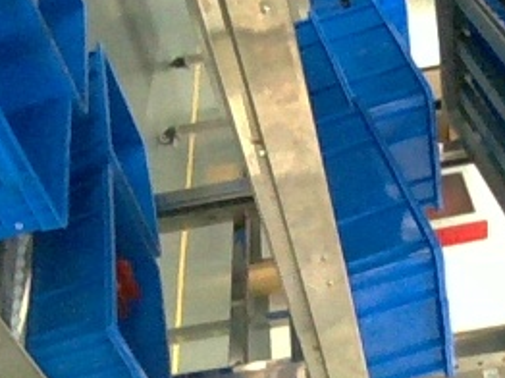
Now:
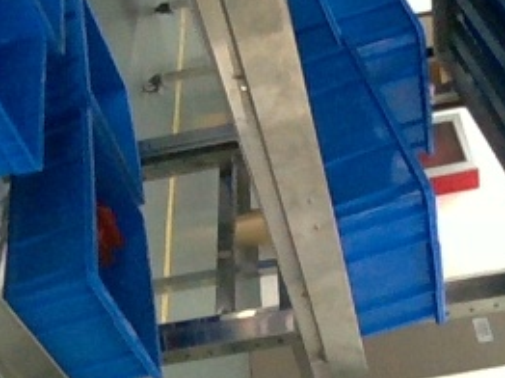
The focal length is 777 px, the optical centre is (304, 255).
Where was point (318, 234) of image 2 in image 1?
[331, 289]
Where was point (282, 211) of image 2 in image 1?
[296, 267]
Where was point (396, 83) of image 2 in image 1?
[405, 142]
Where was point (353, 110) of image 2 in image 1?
[365, 170]
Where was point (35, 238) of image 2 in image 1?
[56, 290]
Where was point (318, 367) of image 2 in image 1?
out of view
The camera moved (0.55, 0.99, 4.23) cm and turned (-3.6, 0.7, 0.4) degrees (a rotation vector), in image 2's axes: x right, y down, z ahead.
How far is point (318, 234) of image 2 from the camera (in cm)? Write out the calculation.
Same point in image 1: (331, 289)
Lens distortion: small
With the camera's turn undone = (331, 289) rotated by (3.6, -0.7, -0.4) degrees = (322, 240)
Parallax in y = 240 − 234 = 6 px, too small to triangulate
Estimated depth ≈ 113.2 cm
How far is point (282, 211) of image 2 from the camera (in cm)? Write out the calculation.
Same point in image 1: (296, 267)
Lens distortion: small
With the camera's turn undone = (296, 267) rotated by (3.6, -0.7, -0.4) degrees = (286, 218)
Parallax in y = 218 − 211 = 7 px, too small to triangulate
Estimated depth ≈ 108.9 cm
